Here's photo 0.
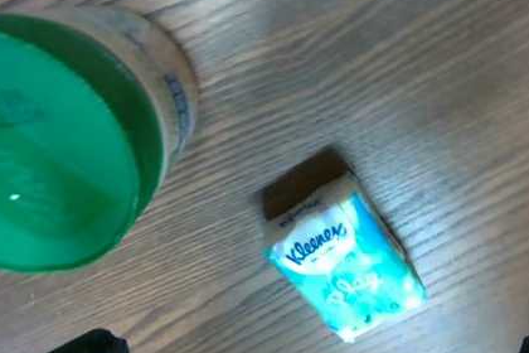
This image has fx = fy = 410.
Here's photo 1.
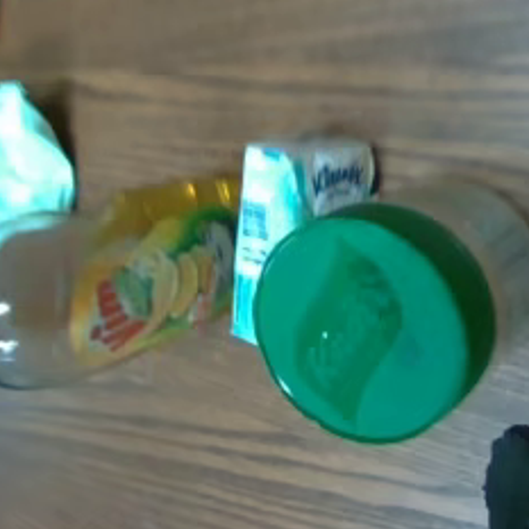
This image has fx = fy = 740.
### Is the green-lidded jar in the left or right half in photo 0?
Left

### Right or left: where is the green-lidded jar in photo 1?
Right

